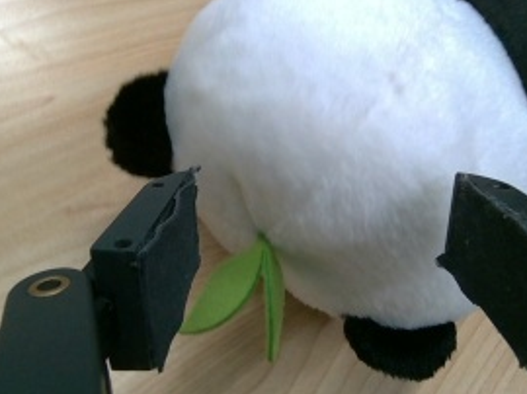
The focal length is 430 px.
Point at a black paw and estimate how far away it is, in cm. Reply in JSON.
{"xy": [406, 354], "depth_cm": 13.3}
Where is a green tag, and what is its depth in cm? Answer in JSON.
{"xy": [233, 279], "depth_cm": 12.6}
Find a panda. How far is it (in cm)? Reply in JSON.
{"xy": [371, 77], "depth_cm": 11.4}
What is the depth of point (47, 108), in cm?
19.2
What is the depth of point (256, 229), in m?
0.13
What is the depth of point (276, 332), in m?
0.13
